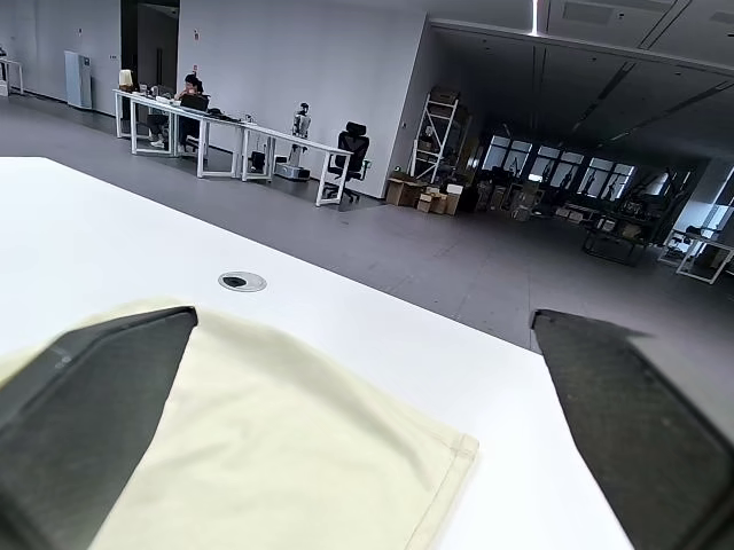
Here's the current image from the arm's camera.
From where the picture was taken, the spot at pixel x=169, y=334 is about 0.08 m away.
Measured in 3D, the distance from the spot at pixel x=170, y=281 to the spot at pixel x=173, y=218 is 0.26 m.
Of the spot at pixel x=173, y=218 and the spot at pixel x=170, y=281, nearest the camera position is the spot at pixel x=170, y=281.
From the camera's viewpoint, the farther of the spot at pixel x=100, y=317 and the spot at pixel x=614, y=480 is the spot at pixel x=100, y=317.
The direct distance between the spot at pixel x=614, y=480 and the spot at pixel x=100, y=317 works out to 0.38 m.
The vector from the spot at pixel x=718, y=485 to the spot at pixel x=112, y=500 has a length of 0.10 m.
